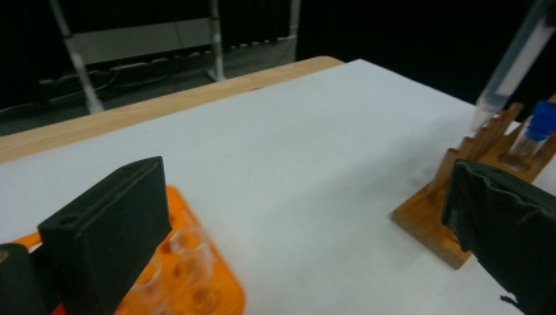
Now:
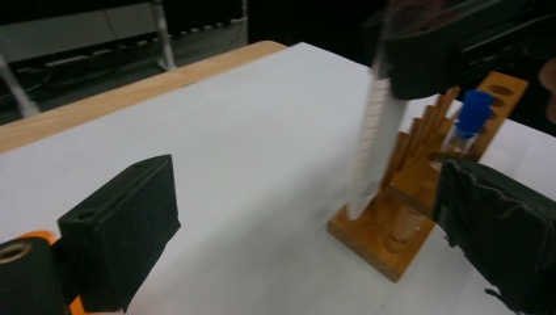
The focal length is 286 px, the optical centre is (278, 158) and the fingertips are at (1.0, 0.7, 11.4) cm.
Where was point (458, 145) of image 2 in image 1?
[526, 149]
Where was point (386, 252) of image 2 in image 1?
[449, 241]
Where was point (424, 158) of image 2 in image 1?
[492, 158]
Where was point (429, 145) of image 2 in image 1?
[497, 148]
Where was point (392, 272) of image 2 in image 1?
[454, 259]
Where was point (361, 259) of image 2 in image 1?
[423, 246]
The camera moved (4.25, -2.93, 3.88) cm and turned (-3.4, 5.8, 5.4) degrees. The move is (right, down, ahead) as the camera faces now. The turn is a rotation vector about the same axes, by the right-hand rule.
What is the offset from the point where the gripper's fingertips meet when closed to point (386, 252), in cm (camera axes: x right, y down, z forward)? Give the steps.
Same point in image 1: (449, 241)
Lens distortion: small
With the camera's turn undone = (449, 241) rotated by (3.4, -5.8, -5.4) degrees = (416, 205)
Shift in y = 205 - 252 = -47 px
Pixels from centre = 205 - 158 = 47 px
Depth = (focal length × move down - pixels from centre × move ahead) / shift = (286 × (-2.93) - 47 × 3.88) / (-47) = (-837.98 - 182.36) / (-47) = -1020.34 / (-47) = 21.7 cm
Right of the camera = (x - centre x) × depth / focal length = (386 - 278) × 21.7 / 286 = 8.2 cm
Down from the camera = (y - centre y) × depth / focal length = (252 - 158) × 21.7 / 286 = 7.1 cm
From the fingertips = (right, down, depth) - fingertips = (8.2, 7.1, 21.7) - (1.0, 0.7, 11.4) = (7.2, 6.4, 10.3) cm
Would the fingertips close on that exact spot? no
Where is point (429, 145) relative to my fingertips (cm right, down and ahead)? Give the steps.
Same point in image 1: (497, 148)
Lens distortion: small
With the camera's turn undone = (497, 148) rotated by (3.4, -5.8, -5.4) degrees = (453, 114)
Shift in y = 114 - 145 = -31 px
Pixels from centre = 114 - 158 = -44 px
Depth = (focal length × move down - pixels from centre × move ahead) / shift = (286 × (-2.93) - (-44) × 3.88) / (-31) = (-837.98 - (-170.72)) / (-31) = -667.26 / (-31) = 21.5 cm
Right of the camera ≈ 11.5 cm
Down from the camera ≈ -1.0 cm
From the fingertips = (right, down, depth) - fingertips = (11.5, -1.0, 21.5) - (1.0, 0.7, 11.4) = (10.5, -1.7, 10.1) cm
Would the fingertips close on that exact spot? no
